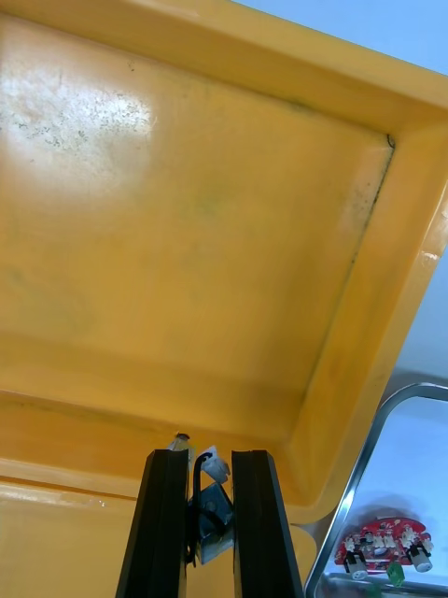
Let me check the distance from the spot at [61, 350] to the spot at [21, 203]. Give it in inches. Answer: about 4.6 in
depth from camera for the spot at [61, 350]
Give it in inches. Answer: about 11.5 in
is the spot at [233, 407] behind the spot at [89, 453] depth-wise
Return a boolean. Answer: true
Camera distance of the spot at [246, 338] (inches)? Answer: about 11.8 in
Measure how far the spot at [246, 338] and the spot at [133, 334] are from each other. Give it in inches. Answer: about 3.6 in
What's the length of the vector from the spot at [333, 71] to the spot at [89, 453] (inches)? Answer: about 11.6 in
